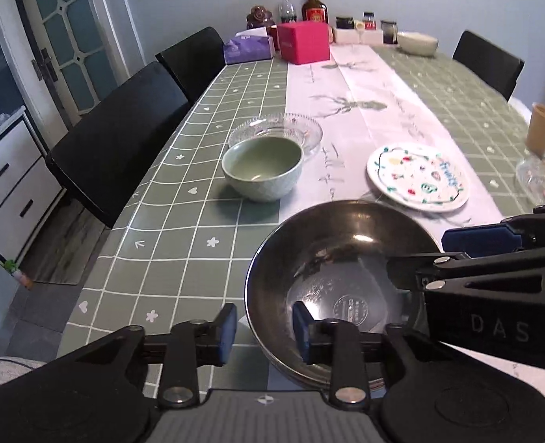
**How far away does pixel [350, 180] sit from the point where this was shot? Tell me briefly.**
It's about 0.372 meters away.

**How much distance separates the camera from pixel [254, 140]? Tell me briefly.**
Maybe 0.373 meters.

**nearer the camera? pixel [346, 244] or pixel [317, 13]
Tell me briefly.**
Pretty sure it's pixel [346, 244].

**Which is closer: pixel [393, 317], pixel [228, 42]? Tell me briefly.**
Pixel [393, 317], I think.

**the camera and pixel [26, 136] less than 0.6 meters apart?**
no

